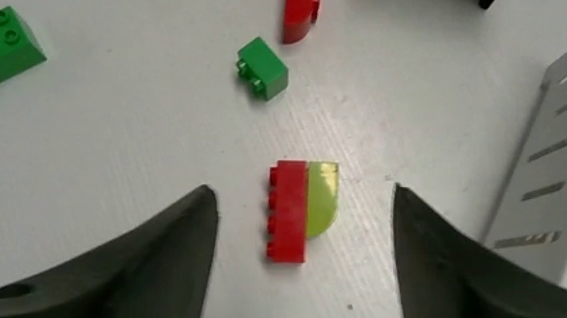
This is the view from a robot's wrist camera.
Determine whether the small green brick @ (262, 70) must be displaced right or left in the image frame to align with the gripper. Right.
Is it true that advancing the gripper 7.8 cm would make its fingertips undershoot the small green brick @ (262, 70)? Yes.
